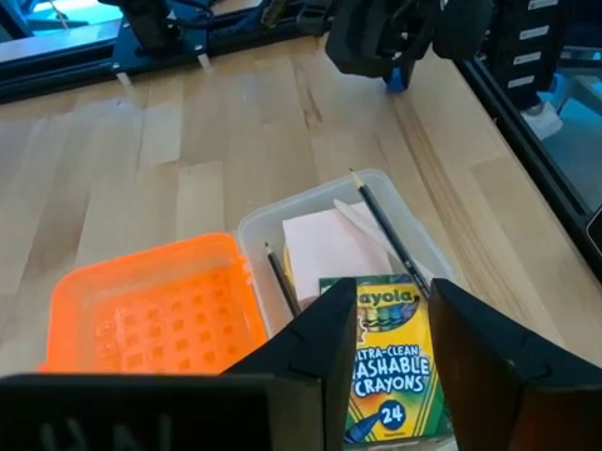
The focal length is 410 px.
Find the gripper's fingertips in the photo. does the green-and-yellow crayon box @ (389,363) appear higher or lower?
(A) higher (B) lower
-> (B)
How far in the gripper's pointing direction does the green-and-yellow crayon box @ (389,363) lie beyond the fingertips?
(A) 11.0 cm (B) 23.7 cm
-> (A)
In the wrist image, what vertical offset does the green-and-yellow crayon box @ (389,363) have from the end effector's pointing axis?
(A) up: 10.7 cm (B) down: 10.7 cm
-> (B)
